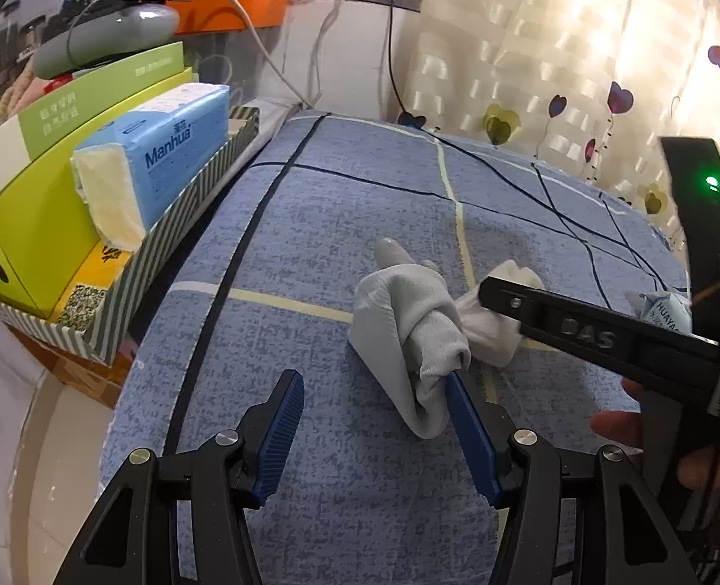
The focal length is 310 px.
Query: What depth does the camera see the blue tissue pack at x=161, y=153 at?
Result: Around 15.7 cm.
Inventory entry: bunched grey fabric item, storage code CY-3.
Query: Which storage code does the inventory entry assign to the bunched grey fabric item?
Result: The assigned storage code is CY-3.
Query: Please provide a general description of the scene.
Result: Two black gripper jaws extend over a fabric-covered surface with a pattern of crossing lines, on which bunched pale fabric items lie. Boxes and a packet labelled Manhua stand in a striped container on the left, and a curtain decorated with hearts hangs in the background. A hand and part of a black device marked DAS are visible on the right.
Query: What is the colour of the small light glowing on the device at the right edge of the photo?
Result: The small light is green.
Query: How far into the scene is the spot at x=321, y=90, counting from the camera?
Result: Around 46.0 cm.
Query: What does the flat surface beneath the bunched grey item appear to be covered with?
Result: Woven fabric
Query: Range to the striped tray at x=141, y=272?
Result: Roughly 15.8 cm from the viewpoint.
